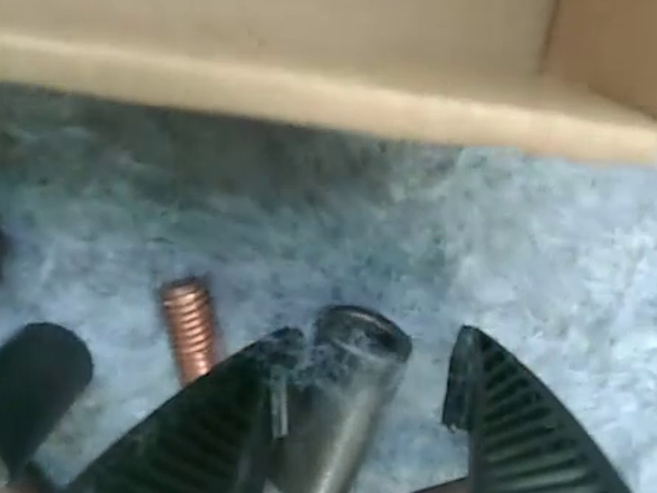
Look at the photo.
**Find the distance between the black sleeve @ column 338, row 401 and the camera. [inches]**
4.4 in

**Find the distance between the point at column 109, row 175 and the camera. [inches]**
4.8 in

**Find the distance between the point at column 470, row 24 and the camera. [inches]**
4.3 in

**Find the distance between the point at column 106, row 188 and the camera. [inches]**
4.9 in

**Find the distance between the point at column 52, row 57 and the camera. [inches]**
2.5 in

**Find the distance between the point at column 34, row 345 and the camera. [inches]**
4.9 in

